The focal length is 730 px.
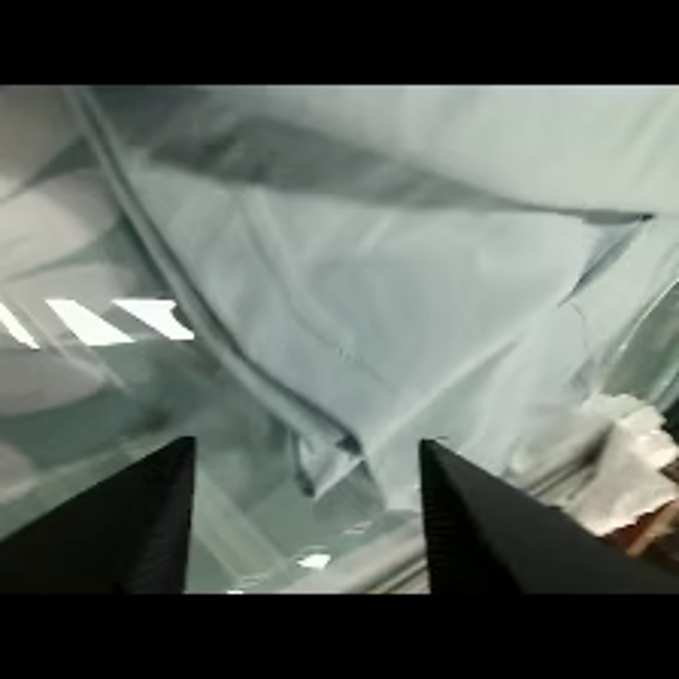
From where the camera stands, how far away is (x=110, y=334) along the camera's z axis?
5.75 inches

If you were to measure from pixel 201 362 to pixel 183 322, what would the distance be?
1.6 centimetres

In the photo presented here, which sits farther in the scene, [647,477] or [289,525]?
[647,477]

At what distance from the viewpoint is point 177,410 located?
0.177 m

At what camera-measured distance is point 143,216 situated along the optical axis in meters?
0.135

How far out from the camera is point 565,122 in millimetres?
232

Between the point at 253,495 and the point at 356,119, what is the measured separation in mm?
124

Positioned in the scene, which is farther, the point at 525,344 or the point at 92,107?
the point at 525,344

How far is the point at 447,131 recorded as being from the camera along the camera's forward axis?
18.8 centimetres

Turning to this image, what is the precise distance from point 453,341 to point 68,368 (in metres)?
0.161

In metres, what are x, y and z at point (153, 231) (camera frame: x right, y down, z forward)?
(-0.031, -0.023, 0.139)

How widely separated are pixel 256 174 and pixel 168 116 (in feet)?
0.088

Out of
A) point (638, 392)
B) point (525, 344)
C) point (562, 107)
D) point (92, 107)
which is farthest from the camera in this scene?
point (638, 392)

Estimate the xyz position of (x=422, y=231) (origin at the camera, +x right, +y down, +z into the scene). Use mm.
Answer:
(31, -34, 210)

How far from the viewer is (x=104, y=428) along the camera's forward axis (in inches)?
6.37

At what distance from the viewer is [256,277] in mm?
168

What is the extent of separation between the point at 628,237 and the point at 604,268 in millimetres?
18

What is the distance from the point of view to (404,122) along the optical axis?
173 millimetres

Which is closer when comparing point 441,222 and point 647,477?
point 441,222

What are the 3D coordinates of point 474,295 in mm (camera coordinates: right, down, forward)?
(56, -20, 261)

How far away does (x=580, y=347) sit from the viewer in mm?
407

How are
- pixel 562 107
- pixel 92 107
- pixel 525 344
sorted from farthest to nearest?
pixel 525 344 > pixel 562 107 > pixel 92 107

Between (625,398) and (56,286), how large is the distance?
571 millimetres
